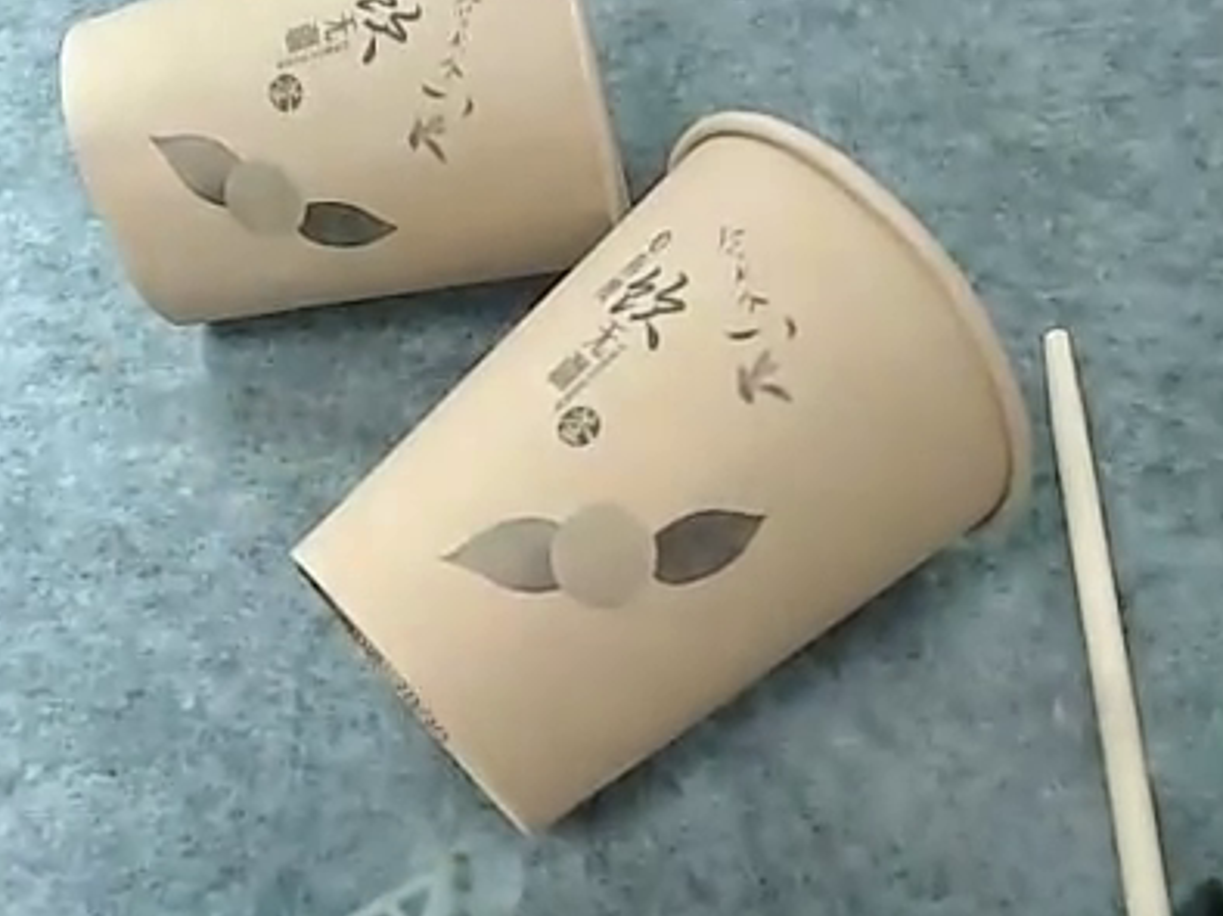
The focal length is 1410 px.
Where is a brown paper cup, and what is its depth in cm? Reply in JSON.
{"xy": [755, 408], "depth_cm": 17.4}
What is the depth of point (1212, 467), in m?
0.232
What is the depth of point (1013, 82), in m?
0.274
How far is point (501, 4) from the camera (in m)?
0.196
